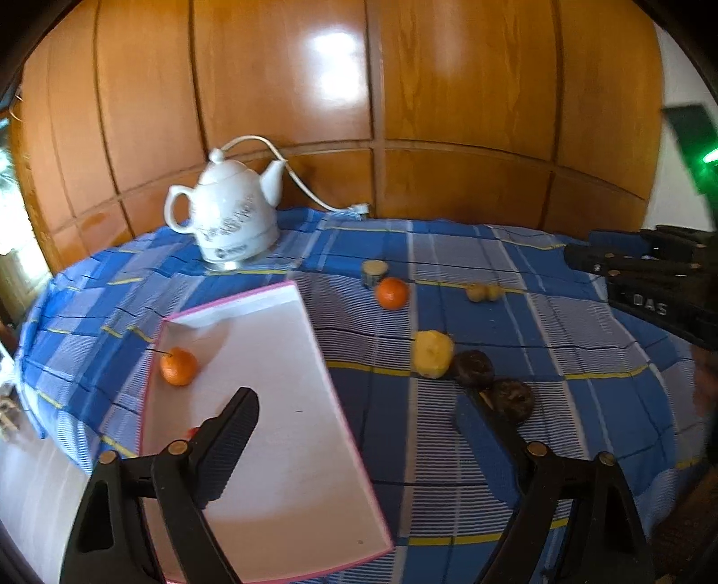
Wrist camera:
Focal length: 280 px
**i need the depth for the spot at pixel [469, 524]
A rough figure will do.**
It's about 147 mm away.

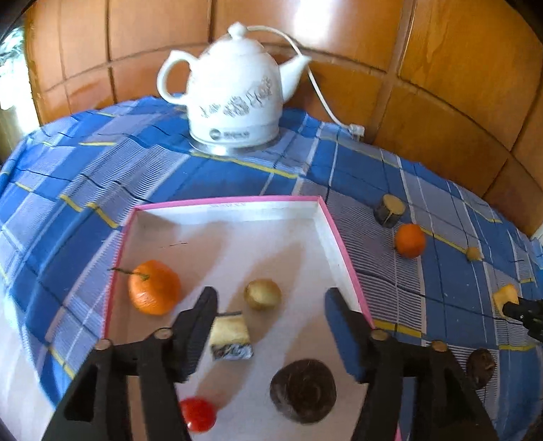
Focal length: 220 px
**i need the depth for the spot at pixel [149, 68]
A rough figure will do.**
It's about 417 mm away.

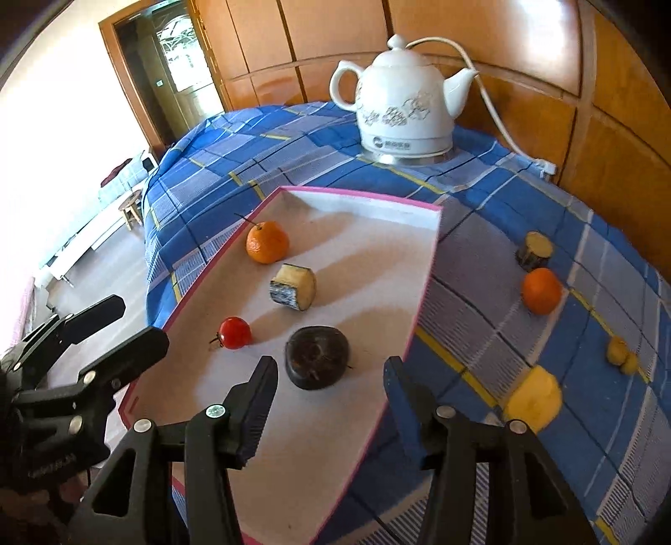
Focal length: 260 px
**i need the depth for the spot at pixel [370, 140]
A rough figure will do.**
It's about 328 mm away.

